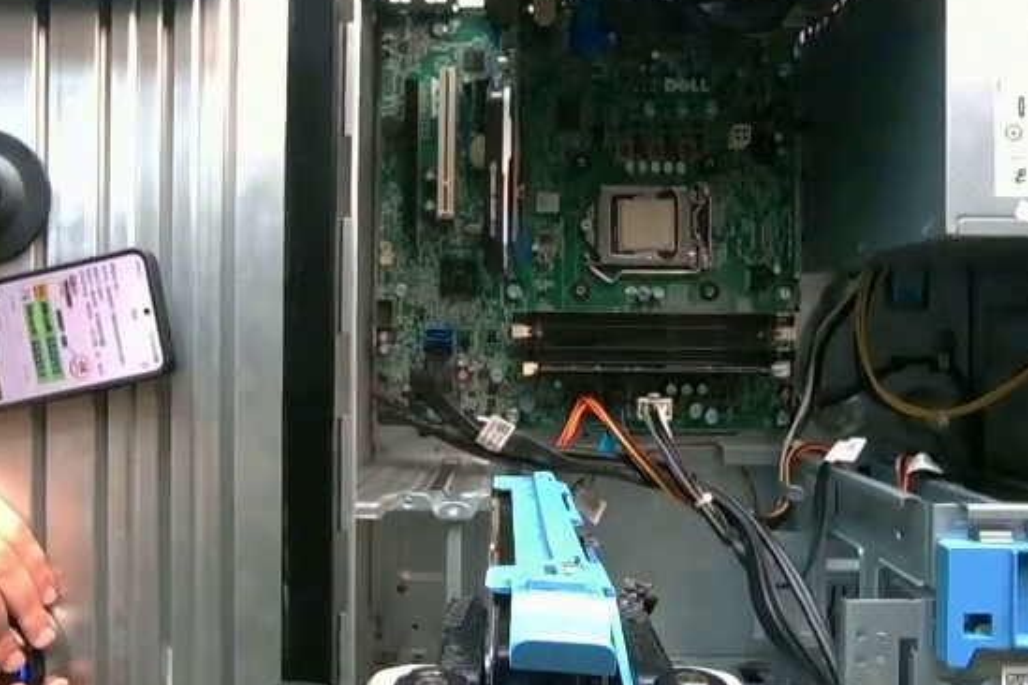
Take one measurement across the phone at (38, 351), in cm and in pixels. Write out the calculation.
Physical size ≈ 7.7 cm
Edges: (21, 273), (48, 397)
Size in the image = √((48 − 21)² + (397 − 273)²) = 127 px
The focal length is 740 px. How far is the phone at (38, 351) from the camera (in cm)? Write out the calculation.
Depth = focal length × physical size ÷ size in the image = 740 × 7.7 ÷ 127 = 44.9 cm
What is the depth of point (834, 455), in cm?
36.8
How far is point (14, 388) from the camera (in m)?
0.445
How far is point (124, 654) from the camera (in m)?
0.455
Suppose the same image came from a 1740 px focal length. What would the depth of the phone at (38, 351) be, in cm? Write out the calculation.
Depth = focal length × physical size ÷ size in the image = 1740 × 7.7 ÷ 127 = 105.5 cm
